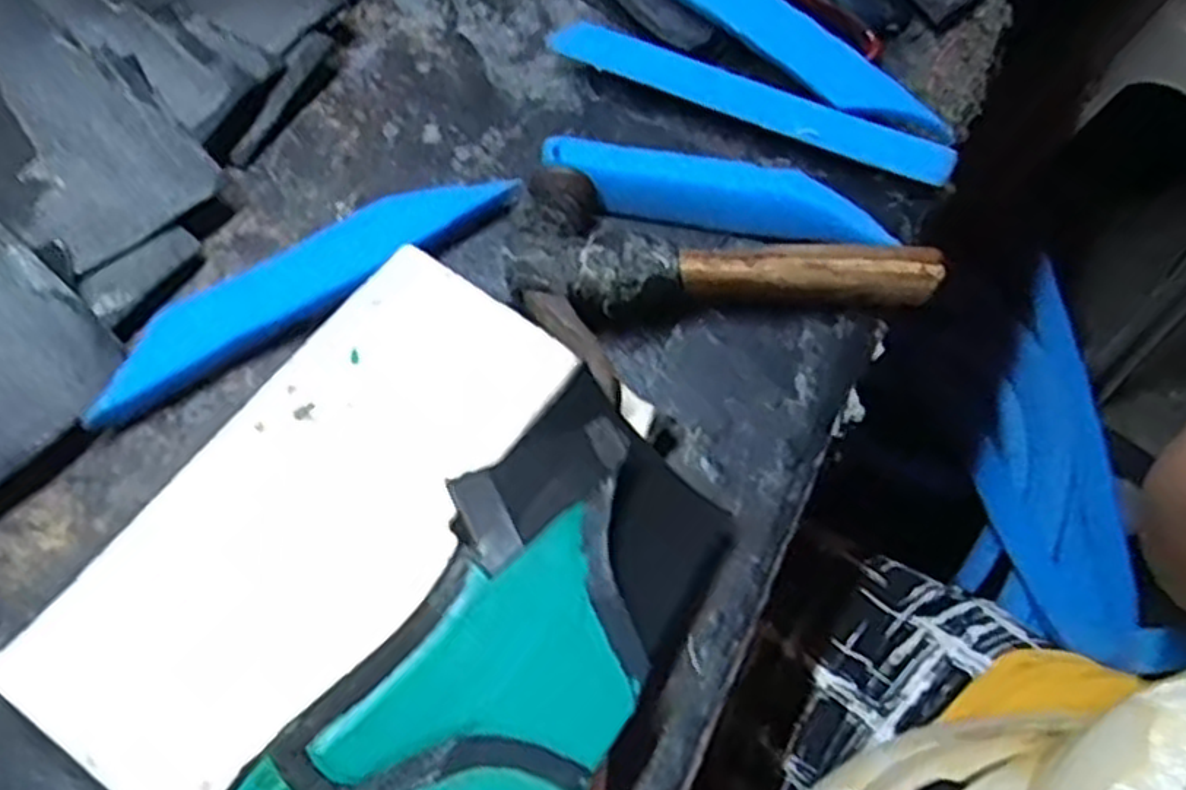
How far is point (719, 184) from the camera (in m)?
0.417
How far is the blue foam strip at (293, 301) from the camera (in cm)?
40.7
